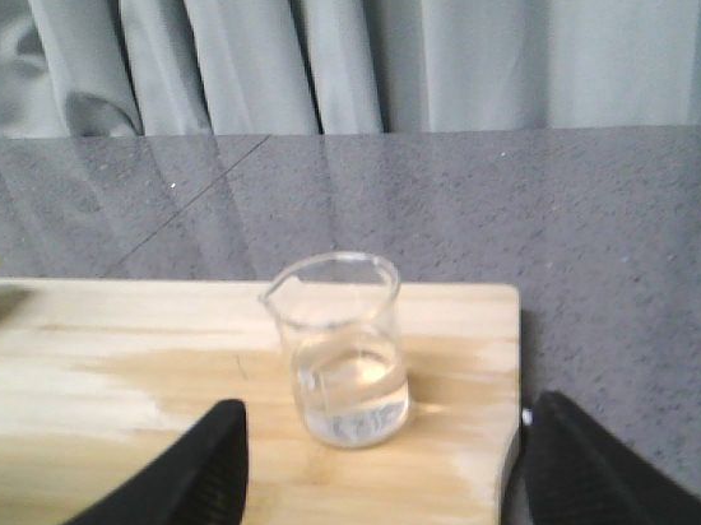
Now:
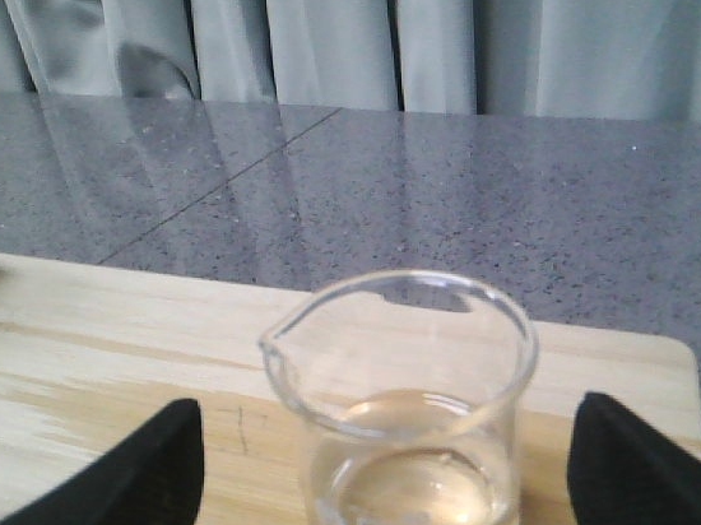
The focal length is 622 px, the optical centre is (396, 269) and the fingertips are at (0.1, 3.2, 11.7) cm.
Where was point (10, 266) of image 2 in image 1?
[35, 287]
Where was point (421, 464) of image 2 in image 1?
[353, 361]
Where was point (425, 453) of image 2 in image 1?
[354, 355]
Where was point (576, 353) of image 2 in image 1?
[448, 300]
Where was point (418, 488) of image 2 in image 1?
[352, 371]
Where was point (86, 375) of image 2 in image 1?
[124, 350]
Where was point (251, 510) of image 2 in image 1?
[256, 405]
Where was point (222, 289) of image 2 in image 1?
[206, 286]
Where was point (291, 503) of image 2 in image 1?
[280, 399]
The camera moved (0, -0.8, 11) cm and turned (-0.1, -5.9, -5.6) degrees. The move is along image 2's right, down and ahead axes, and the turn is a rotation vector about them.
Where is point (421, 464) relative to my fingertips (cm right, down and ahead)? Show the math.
Match in image 1: (353, 361)
Lens distortion: small
With the camera's turn undone = (353, 361) rotated by (0.1, 5.9, 5.6) degrees = (408, 358)
Parallax in y = 358 - 464 = -106 px
Pixels from centre = 358 - 269 = 89 px
Depth = (focal length × move down - pixels from centre × move ahead) / parallax = (622 × (-0.8) - 89 × 11) / (-106) = (-497.6 - 979) / (-106) = -1476.6 / (-106) = 13.9 cm
Right of the camera = (x - centre x) × depth / focal length = (421 - 396) × 13.9 / 622 = 0.6 cm
Down from the camera = (y - centre y) × depth / focal length = (464 - 269) × 13.9 / 622 = 4.4 cm
From the fingertips = (right, down, depth) - fingertips = (0.6, 4.4, 13.9) - (0.1, 3.2, 11.7) = (0.5, 1.2, 2.2) cm
Between the fingers? no
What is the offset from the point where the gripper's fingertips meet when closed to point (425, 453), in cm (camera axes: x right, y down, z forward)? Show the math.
Match in image 1: (354, 355)
Lens distortion: small
With the camera's turn undone = (354, 355) rotated by (0.1, 5.9, 5.6) degrees = (410, 352)
Parallax in y = 352 - 453 = -101 px
Pixels from centre = 352 - 269 = 83 px
Depth = (focal length × move down - pixels from centre × move ahead) / parallax = (622 × (-0.8) - 83 × 11) / (-101) = (-497.6 - 913) / (-101) = -1410.6 / (-101) = 14.0 cm
Right of the camera = (x - centre x) × depth / focal length = (425 - 396) × 14.0 / 622 = 0.7 cm
Down from the camera = (y - centre y) × depth / focal length = (453 - 269) × 14.0 / 622 = 4.1 cm
From the fingertips = (right, down, depth) - fingertips = (0.7, 4.1, 14.0) - (0.1, 3.2, 11.7) = (0.6, 0.9, 2.3) cm
Between the fingers? no
